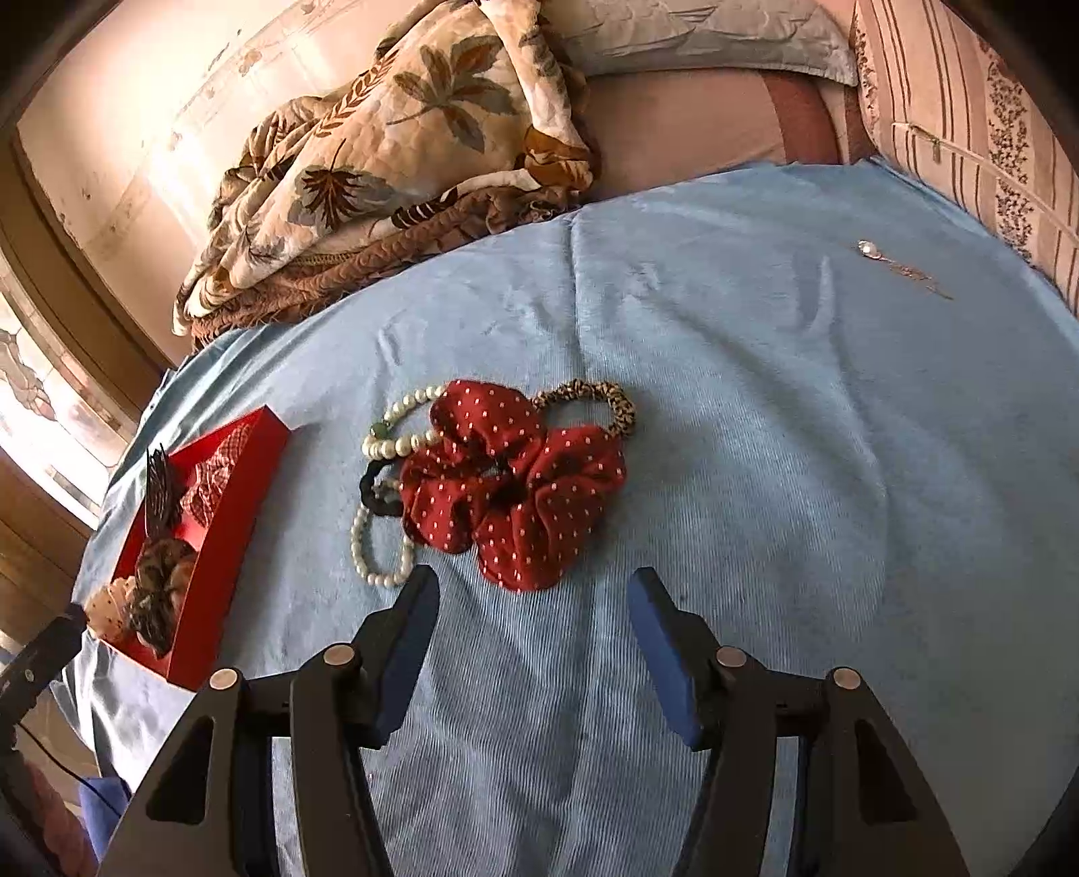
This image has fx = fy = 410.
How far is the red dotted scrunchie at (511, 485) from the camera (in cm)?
18.2
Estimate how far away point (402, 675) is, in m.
0.080
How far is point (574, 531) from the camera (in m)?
0.161
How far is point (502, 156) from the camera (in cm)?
38.0
